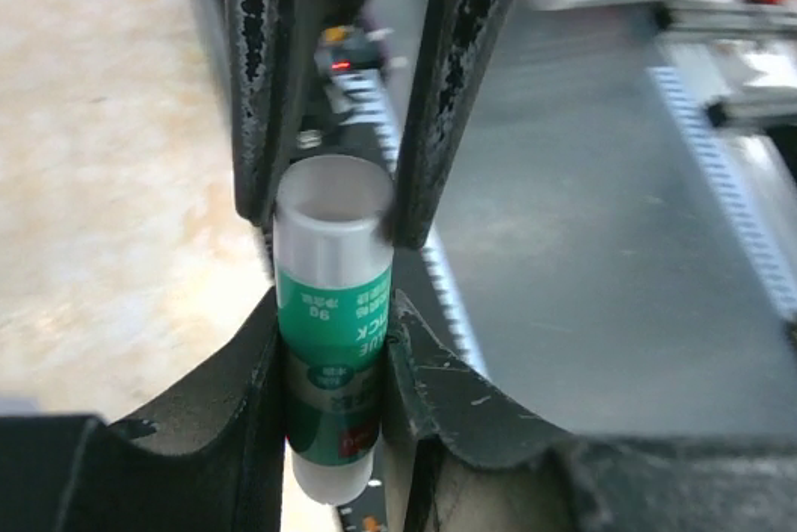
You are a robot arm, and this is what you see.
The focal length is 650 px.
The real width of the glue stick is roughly 1.8 centimeters.
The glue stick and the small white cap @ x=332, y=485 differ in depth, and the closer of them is the glue stick.
